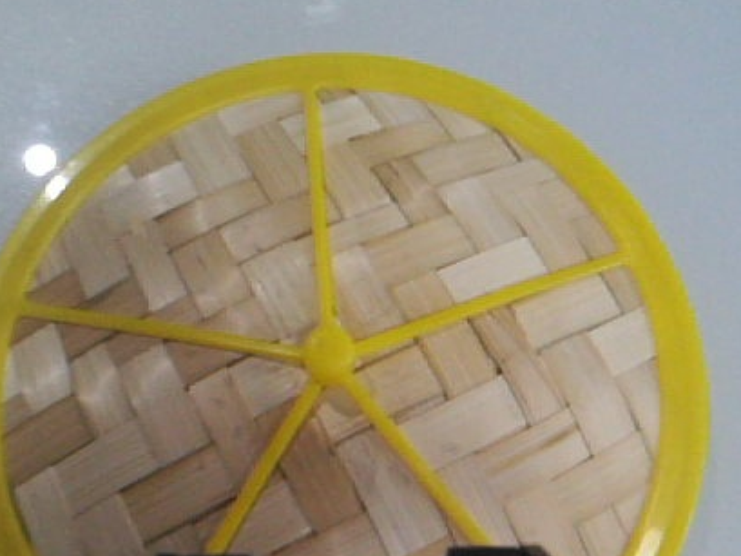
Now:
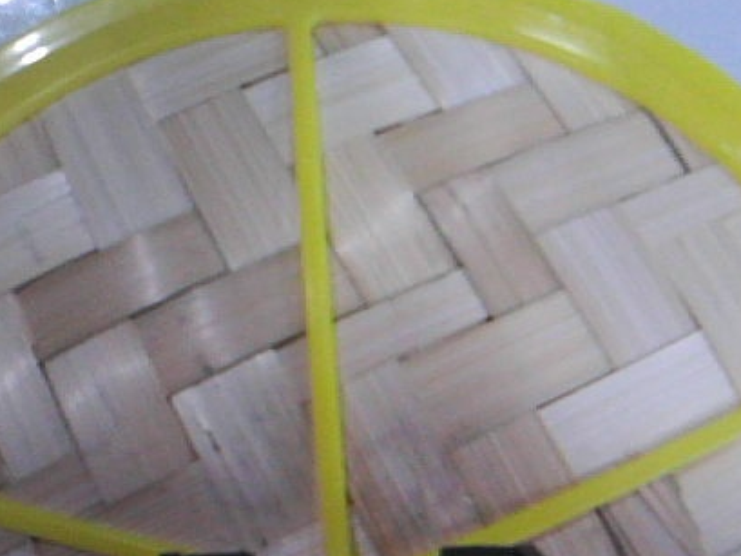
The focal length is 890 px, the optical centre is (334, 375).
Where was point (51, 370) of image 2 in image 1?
[175, 255]
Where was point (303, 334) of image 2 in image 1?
[310, 232]
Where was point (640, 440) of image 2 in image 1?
[493, 288]
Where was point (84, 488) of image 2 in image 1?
[192, 311]
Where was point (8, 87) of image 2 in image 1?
[151, 121]
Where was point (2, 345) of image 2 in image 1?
[147, 245]
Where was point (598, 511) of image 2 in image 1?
[468, 320]
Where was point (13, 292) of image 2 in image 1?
[154, 219]
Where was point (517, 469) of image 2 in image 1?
[425, 299]
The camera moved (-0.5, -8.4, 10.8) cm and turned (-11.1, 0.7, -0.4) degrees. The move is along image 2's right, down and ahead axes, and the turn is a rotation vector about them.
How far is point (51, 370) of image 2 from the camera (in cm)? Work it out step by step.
Same point in image 1: (175, 255)
Lens distortion: small
With the camera's turn undone = (175, 255) rotated by (11.1, -0.7, 0.4) degrees = (157, 71)
Parallax in y = 71 - 370 = -299 px
Pixels from centre = 71 - 375 = -304 px
Depth = (focal length × move down - pixels from centre × move ahead) / parallax = (890 × (-8.4) - (-304) × 10.8) / (-299) = (-7476 - (-3283.2)) / (-299) = -4192.8 / (-299) = 14.0 cm
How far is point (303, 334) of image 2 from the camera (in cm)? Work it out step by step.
Same point in image 1: (310, 232)
Lens distortion: small
With the camera's turn undone = (310, 232) rotated by (11.1, -0.7, 0.4) degrees = (299, 47)
Parallax in y = 47 - 334 = -287 px
Pixels from centre = 47 - 375 = -328 px
Depth = (focal length × move down - pixels from centre × move ahead) / parallax = (890 × (-8.4) - (-328) × 10.8) / (-287) = (-7476 - (-3542.4)) / (-287) = -3933.6 / (-287) = 13.7 cm
